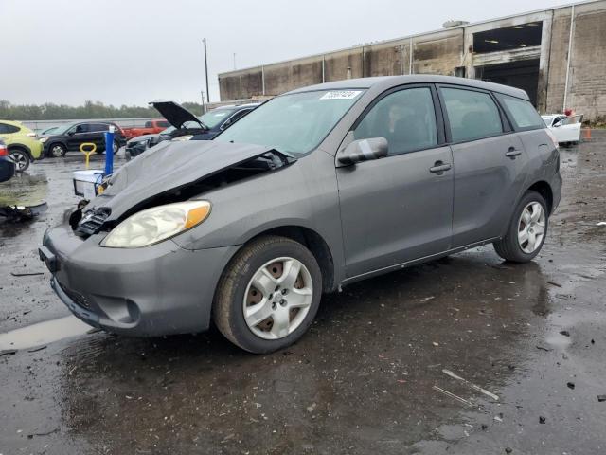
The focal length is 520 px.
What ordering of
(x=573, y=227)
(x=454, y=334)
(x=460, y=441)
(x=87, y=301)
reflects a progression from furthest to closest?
(x=573, y=227) → (x=454, y=334) → (x=87, y=301) → (x=460, y=441)

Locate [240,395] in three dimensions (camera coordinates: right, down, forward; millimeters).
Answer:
(-339, 919, 2818)

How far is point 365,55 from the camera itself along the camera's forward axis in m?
41.2

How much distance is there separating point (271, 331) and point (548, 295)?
2434mm

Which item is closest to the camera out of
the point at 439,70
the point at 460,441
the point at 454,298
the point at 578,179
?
the point at 460,441

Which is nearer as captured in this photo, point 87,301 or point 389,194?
point 87,301

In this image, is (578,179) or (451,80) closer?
(451,80)

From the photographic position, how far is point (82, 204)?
4.18 m

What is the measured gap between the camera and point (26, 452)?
7.88 feet

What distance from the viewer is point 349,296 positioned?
430cm

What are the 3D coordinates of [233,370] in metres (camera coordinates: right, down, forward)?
(-0.42, 0.86, 3.09)

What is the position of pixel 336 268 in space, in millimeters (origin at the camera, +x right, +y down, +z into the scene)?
(226, 277, 3473)

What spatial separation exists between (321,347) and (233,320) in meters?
0.67

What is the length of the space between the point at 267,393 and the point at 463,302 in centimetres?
197

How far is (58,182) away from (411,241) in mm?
11791

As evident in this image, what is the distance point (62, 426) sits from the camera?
2.60 metres

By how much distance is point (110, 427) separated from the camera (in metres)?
2.57

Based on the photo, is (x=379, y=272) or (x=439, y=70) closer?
(x=379, y=272)

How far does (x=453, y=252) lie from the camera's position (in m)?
4.26

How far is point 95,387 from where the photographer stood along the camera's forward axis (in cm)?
297

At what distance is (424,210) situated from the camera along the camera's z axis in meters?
3.88

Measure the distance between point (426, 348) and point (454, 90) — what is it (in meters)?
2.23

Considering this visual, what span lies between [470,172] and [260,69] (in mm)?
48747
